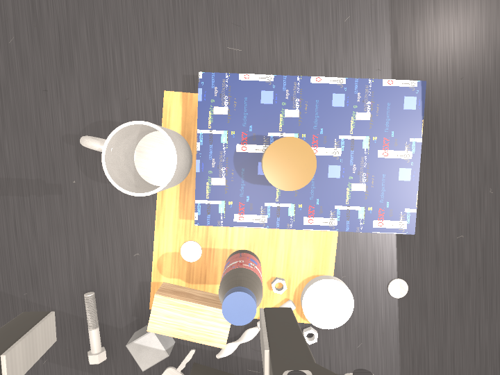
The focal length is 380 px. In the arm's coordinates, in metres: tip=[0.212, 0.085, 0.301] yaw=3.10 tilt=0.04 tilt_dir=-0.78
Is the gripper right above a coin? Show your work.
Coin: pixel (191, 251)
Where the gripper would land: (223, 210)
Offset right in the picture ≈ -0.041 m
Offset up in the picture ≈ -0.052 m
Picture right, in the arm's axes = (cos(yaw), sin(yaw)) = (cos(3.10), sin(3.10)) = (-0.999, 0.042)
Picture up, in the arm's axes = (-sin(yaw), cos(yaw)) = (-0.042, -0.999)
Move = offset right × picture right + offset up × picture up = -0.041 × (-0.999, 0.042) + (-0.052) × (-0.042, -0.999) = (0.043, 0.050) m
Target = tip + move = (0.212, 0.085) + (0.043, 0.050) = (0.255, 0.135) m
Distance to move = √(0.043² + 0.050²) = 0.066 m
Lined up (within 0.02 m)? 0.066 ≥ 0.02, so no
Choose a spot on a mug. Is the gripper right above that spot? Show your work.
Mug: pixel (143, 157)
Where the gripper would land: (223, 210)
Offset right in the picture ≈ -0.092 m
Offset up in the picture ≈ 0.057 m
Picture right, in the arm's axes = (cos(yaw), sin(yaw)) = (cos(3.10), sin(3.10)) = (-0.999, 0.042)
Picture up, in the arm's axes = (-sin(yaw), cos(yaw)) = (-0.042, -0.999)
Move = offset right × picture right + offset up × picture up = -0.092 × (-0.999, 0.042) + 0.057 × (-0.042, -0.999) = (0.090, -0.061) m
Target = tip + move = (0.212, 0.085) + (0.090, -0.061) = (0.302, 0.024) m
Distance to move = √(0.090² + (-0.061)²) = 0.109 m
Lined up (within 0.02 m)? 0.109 ≥ 0.02, so no
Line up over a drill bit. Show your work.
Drill bit: pixel (247, 335)
Where the gripper would land: (223, 210)
Offset right in the picture ≈ 0.024 m
Offset up in the picture ≈ -0.150 m
Picture right, in the arm's axes = (cos(yaw), sin(yaw)) = (cos(3.10), sin(3.10)) = (-0.999, 0.042)
Picture up, in the arm's axes = (-sin(yaw), cos(yaw)) = (-0.042, -0.999)
Move = offset right × picture right + offset up × picture up = 0.024 × (-0.999, 0.042) + (-0.150) × (-0.042, -0.999) = (-0.018, 0.151) m
Target = tip + move = (0.212, 0.085) + (-0.018, 0.151) = (0.194, 0.236) m
Distance to move = √((-0.018)² + 0.151²) = 0.152 m
Lined up to begin with (within 0.02 m)? 0.152 ≥ 0.02, so no
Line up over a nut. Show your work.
Nut: pixel (277, 289)
Where the gripper would land: (223, 210)
Offset right in the picture ≈ 0.059 m
Offset up in the picture ≈ -0.097 m
Picture right, in the arm's axes = (cos(yaw), sin(yaw)) = (cos(3.10), sin(3.10)) = (-0.999, 0.042)
Picture up, in the arm's axes = (-sin(yaw), cos(yaw)) = (-0.042, -0.999)
Move = offset right × picture right + offset up × picture up = 0.059 × (-0.999, 0.042) + (-0.097) × (-0.042, -0.999) = (-0.055, 0.099) m
Target = tip + move = (0.212, 0.085) + (-0.055, 0.099) = (0.157, 0.184) m
Distance to move = √((-0.055)² + 0.099²) = 0.113 m
Lined up to begin with (within 0.02 m)? 0.113 ≥ 0.02, so no
